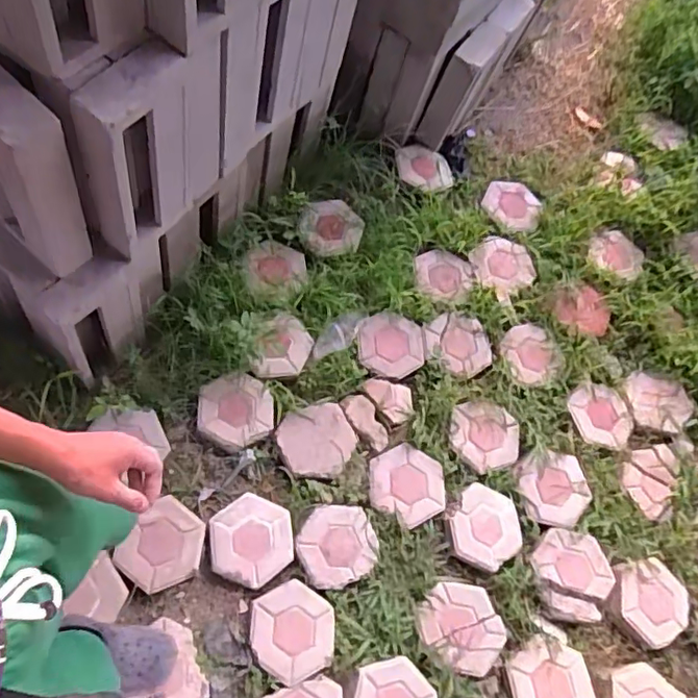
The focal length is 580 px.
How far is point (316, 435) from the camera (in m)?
1.52
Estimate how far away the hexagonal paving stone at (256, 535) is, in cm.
142.9
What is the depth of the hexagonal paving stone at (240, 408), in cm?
153.6
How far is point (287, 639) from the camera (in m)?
1.35
